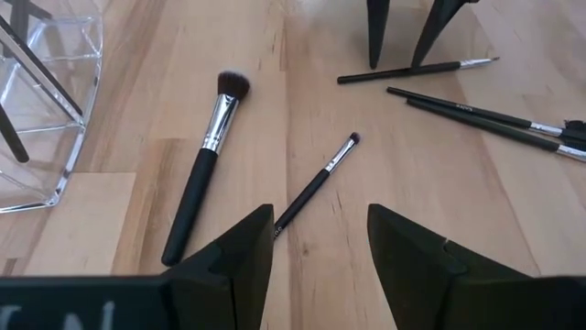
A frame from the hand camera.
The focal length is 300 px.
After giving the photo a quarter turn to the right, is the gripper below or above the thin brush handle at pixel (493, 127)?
above
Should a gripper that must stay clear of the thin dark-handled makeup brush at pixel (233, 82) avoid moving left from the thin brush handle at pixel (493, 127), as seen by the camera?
yes
